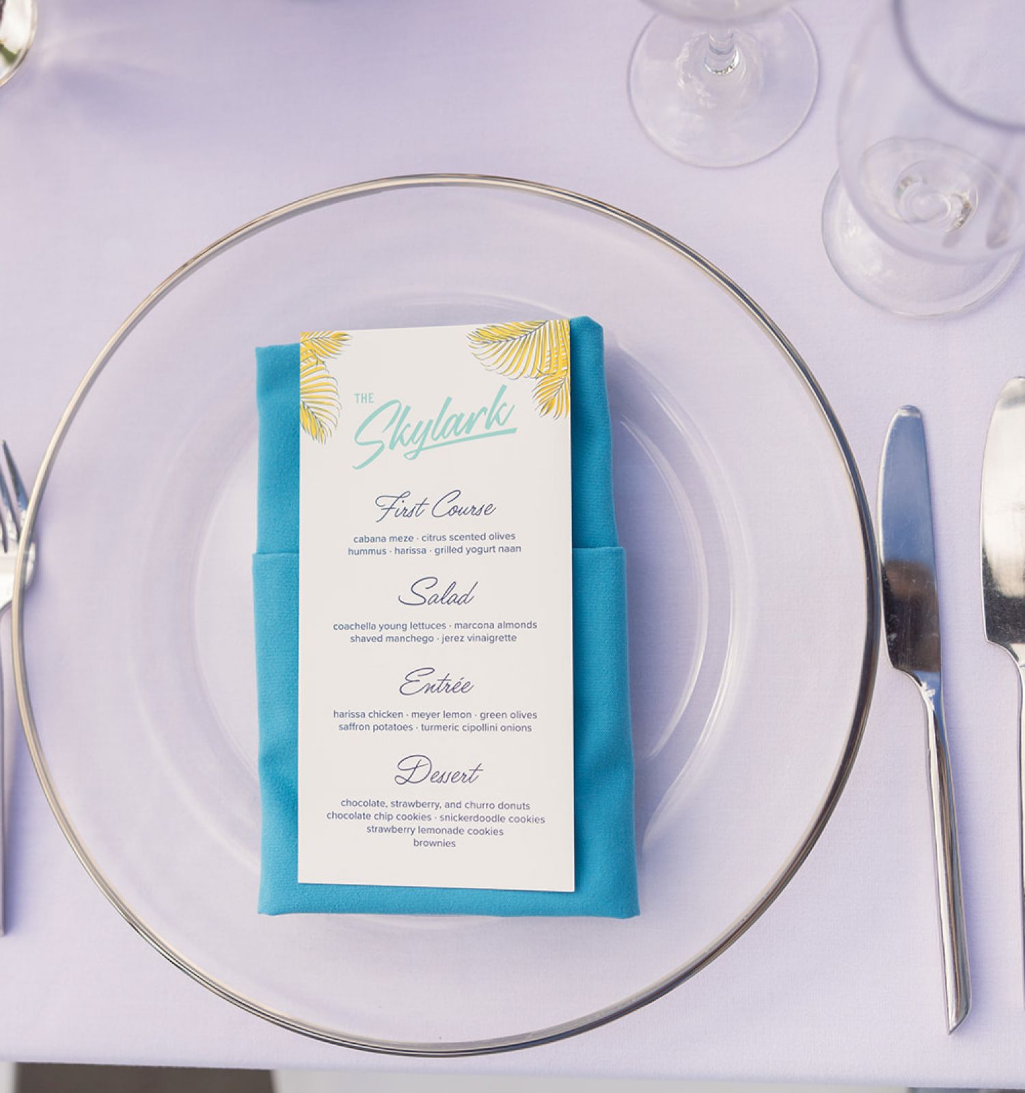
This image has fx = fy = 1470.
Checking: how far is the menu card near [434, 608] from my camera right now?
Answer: It's about 54.8 centimeters away.
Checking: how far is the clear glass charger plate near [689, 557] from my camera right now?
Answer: It's about 55.7 centimeters away.
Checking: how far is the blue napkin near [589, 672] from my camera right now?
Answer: It's about 54.2 centimeters away.
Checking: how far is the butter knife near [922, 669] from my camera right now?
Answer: It's about 54.9 centimeters away.
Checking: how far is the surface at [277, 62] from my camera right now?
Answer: It's about 60.3 centimeters away.
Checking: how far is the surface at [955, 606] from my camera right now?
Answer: It's about 55.4 centimeters away.
